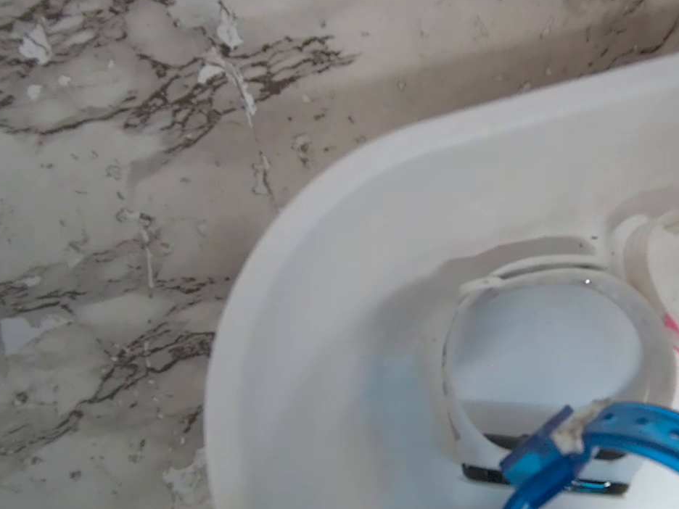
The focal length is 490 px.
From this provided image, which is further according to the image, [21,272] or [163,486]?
[21,272]

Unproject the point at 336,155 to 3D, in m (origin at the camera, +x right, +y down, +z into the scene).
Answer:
(0.001, -0.028, 0.165)

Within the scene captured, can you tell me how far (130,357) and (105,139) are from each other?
62 millimetres

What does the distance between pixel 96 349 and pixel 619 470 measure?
155mm

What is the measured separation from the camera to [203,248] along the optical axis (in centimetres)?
16.5

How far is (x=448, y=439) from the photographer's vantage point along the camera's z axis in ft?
0.435

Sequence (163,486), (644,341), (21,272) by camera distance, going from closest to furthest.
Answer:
(644,341) < (163,486) < (21,272)

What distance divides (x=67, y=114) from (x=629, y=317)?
17.7 centimetres

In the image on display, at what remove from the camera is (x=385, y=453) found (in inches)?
5.34

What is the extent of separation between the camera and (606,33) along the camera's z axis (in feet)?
0.520

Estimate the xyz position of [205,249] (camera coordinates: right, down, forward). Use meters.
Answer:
(-0.037, 0.000, 0.165)

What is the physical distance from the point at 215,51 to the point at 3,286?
8.8 cm

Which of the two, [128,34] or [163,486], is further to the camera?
[128,34]

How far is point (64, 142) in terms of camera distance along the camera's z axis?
179 millimetres

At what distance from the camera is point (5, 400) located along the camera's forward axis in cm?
16.4

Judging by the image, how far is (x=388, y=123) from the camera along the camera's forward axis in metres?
0.164

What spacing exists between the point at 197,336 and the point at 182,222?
0.107 feet

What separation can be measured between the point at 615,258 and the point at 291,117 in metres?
0.107

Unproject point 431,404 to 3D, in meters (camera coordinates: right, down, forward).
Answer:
(0.026, 0.040, 0.136)

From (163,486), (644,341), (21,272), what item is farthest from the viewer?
(21,272)

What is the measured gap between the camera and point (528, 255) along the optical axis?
5.33 inches

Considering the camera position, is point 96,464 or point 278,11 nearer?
point 96,464

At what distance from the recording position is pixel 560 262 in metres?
0.131
